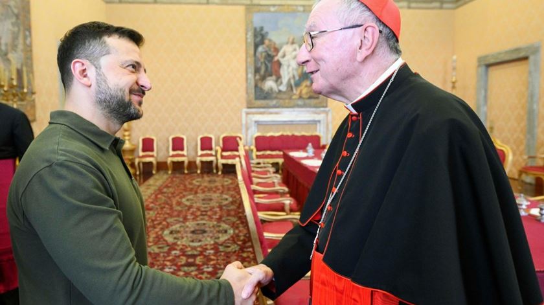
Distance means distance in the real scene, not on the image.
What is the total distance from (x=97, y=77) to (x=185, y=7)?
10.1 meters

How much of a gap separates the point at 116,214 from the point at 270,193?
417cm

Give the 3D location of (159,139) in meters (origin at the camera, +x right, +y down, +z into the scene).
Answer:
(-3.18, -0.37, 10.73)

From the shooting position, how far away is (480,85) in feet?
32.1

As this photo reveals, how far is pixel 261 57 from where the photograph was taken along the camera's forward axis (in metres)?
10.7

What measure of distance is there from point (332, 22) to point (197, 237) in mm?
3853

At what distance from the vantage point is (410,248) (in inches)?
37.2

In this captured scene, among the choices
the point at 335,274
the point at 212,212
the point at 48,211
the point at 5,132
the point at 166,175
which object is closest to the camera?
the point at 48,211

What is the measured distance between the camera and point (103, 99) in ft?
4.15

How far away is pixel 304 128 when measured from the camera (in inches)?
436

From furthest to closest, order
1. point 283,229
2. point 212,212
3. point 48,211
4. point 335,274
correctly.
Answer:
point 212,212 → point 283,229 → point 335,274 → point 48,211

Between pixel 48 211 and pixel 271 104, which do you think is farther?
pixel 271 104

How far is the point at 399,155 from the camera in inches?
41.2

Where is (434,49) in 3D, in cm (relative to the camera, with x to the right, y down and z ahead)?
(482, -305, 1123)

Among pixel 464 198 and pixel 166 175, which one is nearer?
pixel 464 198

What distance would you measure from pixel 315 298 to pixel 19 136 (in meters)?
2.35

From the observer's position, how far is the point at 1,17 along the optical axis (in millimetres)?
5828

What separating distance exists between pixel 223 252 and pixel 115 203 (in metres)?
3.10

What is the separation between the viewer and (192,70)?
1070cm

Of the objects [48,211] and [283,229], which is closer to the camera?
[48,211]

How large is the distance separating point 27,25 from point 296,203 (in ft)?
18.5

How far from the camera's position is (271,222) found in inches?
142

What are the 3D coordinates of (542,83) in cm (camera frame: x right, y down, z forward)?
(565, -143, 792)
